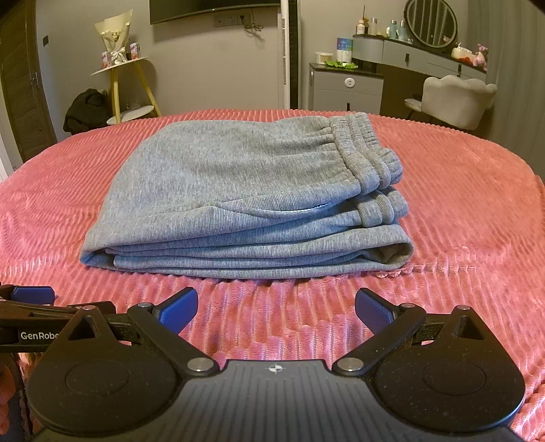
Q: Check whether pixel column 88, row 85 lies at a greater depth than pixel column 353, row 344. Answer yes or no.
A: Yes
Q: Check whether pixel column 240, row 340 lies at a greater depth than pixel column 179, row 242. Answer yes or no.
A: No
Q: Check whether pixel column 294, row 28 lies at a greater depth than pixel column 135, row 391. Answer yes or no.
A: Yes
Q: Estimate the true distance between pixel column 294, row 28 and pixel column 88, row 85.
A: Approximately 1874 mm
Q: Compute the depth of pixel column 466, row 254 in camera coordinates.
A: Approximately 236 mm
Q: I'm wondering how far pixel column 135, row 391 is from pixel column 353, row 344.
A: Approximately 155 mm
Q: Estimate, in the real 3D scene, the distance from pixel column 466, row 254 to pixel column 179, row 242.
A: Approximately 301 mm
